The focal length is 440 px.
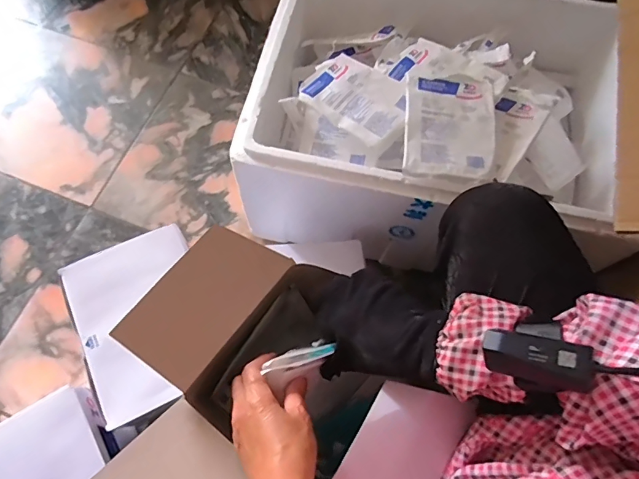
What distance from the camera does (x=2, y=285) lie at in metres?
0.826

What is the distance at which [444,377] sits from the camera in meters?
0.389

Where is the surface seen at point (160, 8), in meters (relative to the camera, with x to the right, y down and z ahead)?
(-0.397, -0.576, 1.089)

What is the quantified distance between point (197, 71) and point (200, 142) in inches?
7.80

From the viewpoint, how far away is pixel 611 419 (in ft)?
1.061

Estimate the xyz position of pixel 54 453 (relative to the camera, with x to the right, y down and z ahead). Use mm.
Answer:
(-349, 282, 569)

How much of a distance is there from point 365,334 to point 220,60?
851mm

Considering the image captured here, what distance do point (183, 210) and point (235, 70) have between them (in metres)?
0.371

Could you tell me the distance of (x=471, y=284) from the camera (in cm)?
45.0

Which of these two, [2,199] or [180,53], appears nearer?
[2,199]

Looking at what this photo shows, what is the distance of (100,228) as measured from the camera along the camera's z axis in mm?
889

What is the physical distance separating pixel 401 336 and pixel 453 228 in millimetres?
135

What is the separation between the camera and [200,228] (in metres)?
0.894

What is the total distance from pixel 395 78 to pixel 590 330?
0.477 metres

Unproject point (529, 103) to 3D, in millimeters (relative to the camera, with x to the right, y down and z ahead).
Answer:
(310, -201, 669)

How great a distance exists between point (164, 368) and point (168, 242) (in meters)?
0.278

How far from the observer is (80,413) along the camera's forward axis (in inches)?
23.21

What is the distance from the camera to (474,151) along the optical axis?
24.13 inches

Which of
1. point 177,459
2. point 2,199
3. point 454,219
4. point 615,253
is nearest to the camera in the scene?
point 177,459

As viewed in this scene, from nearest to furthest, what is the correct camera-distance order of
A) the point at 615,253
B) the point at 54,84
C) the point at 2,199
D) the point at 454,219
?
the point at 454,219 → the point at 615,253 → the point at 2,199 → the point at 54,84

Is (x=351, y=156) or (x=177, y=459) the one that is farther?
(x=351, y=156)

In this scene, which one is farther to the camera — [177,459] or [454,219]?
[454,219]

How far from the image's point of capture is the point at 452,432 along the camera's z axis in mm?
479
